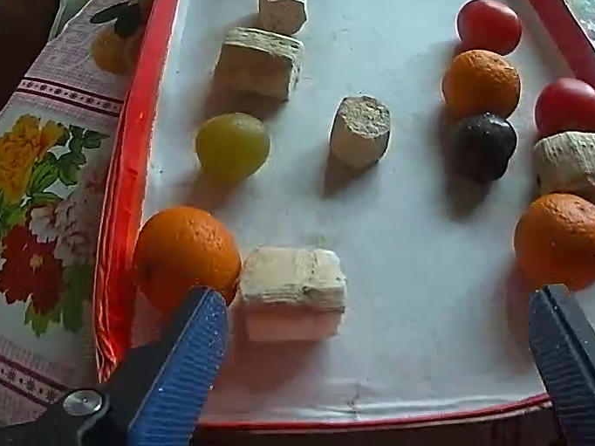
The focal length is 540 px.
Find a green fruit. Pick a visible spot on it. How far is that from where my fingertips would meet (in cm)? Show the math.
Where the fingertips would meet: pixel (375, 293), depth: about 13.1 cm
Green fruit: pixel (230, 145), depth: about 18.9 cm
Ahead = object depth - fingertip depth = 18.9 - 13.1 = 5.8 cm
Right of the fingertips: about -5.2 cm
Down from the fingertips: about -3.8 cm
Distance = sqrt(ahead^2 + right^2 + down^2) = sqrt(5.8^2 + (-5.2)^2 + (-3.8)^2) = 8.7 cm
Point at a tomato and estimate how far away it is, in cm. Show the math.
Location: (488, 23)
Edge pixels: (457, 20), (522, 30)
Apparent span = sqrt((522 - 457)^2 + (30 - 20)^2) = 66 px
Real span: about 3.3 cm
Depth = focal length * real span / apparent span = 540 * 3.3 / 66 = 27.0 cm
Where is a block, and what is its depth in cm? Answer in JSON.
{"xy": [570, 161], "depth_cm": 19.8}
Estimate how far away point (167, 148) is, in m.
0.205
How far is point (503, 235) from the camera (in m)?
0.205
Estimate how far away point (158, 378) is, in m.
0.080
